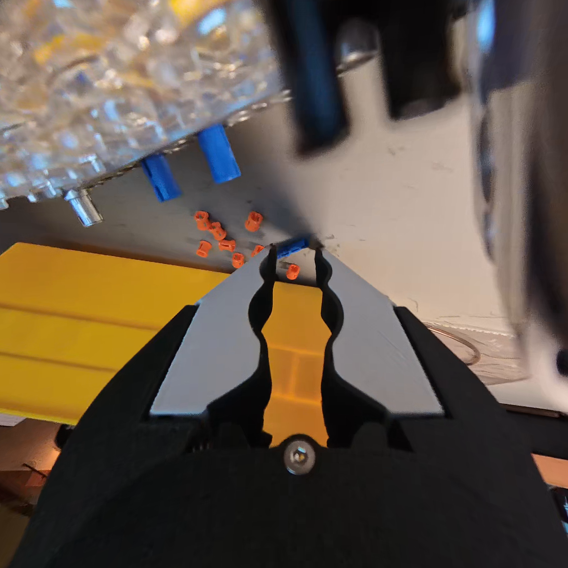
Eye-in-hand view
The photo places point [13, 121] at a depth of 38mm.
Point [499, 145] is at a depth of 82mm.
From the look of it, point [160, 275] is 190mm from the camera.
Point [557, 20] lies at roughly 56mm from the camera.
